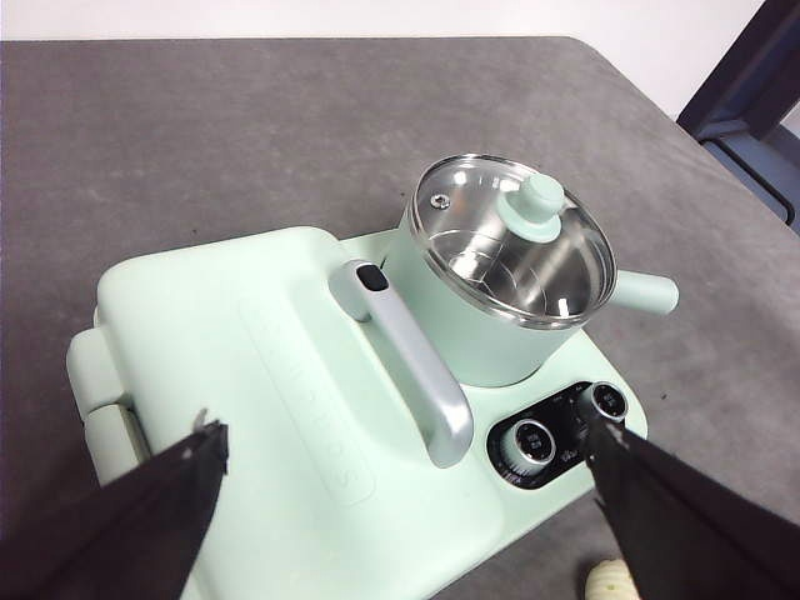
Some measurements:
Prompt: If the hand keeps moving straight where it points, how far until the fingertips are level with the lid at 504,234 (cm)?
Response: 28.8 cm along the approach axis.

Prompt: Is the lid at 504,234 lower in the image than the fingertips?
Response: No.

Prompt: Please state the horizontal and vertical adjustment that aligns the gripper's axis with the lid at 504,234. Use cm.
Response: It's 6.6 cm to the right and 2.6 cm down in the gripper's frame.

